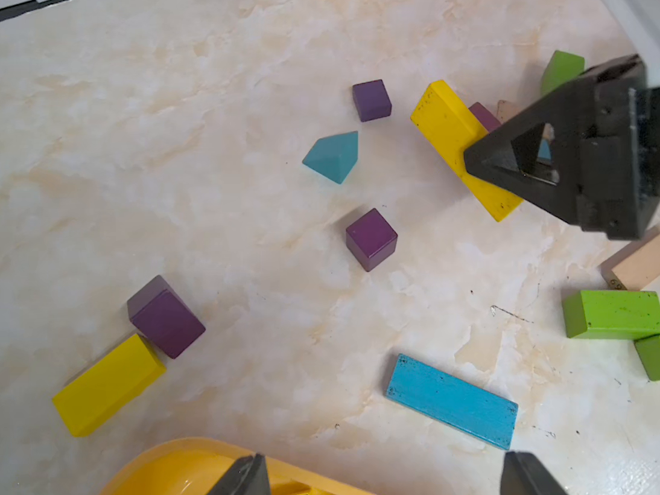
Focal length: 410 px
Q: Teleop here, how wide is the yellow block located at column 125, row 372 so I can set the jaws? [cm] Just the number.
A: 3.2
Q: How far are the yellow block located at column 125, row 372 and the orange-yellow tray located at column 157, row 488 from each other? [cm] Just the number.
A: 7.5
